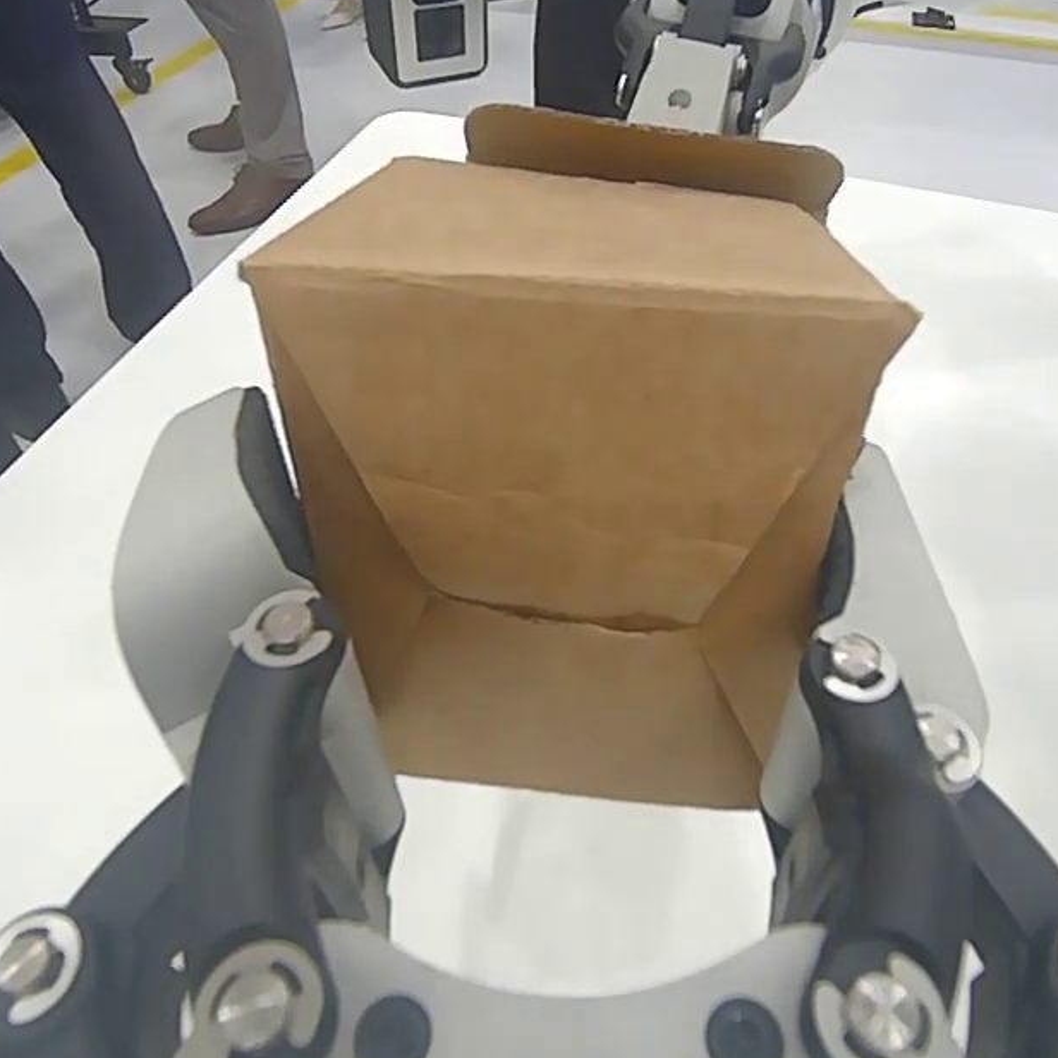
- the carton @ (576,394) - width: 6.6 cm.
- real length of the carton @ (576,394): 10.4 cm.
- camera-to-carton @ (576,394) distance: 9.0 cm.
